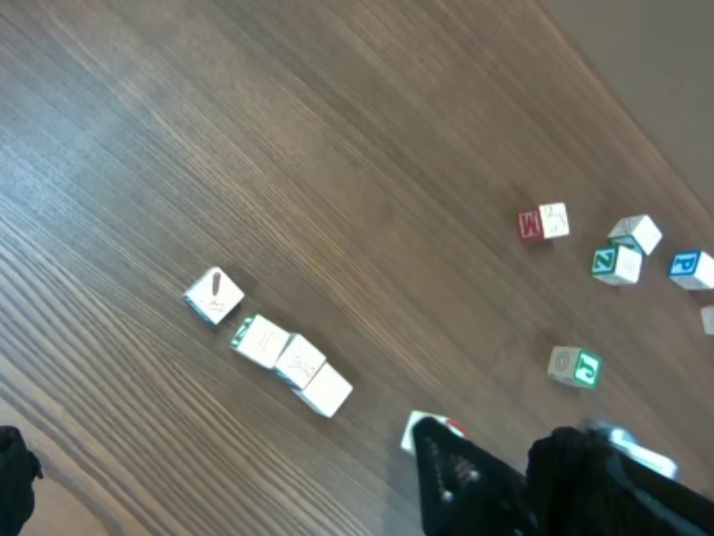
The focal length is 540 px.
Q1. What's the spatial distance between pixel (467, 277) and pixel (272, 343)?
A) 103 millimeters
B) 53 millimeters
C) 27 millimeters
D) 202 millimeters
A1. D) 202 millimeters

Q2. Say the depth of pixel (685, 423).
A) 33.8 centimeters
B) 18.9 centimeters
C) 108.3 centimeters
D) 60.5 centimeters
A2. D) 60.5 centimeters

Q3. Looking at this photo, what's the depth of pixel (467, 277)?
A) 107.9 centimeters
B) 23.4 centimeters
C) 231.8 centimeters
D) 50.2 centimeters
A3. D) 50.2 centimeters

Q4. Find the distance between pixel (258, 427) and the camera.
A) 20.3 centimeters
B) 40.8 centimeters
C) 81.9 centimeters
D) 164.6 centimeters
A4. B) 40.8 centimeters

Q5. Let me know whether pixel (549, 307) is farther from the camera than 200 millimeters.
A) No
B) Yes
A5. B) Yes

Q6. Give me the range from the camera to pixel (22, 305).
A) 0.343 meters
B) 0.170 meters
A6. A) 0.343 meters

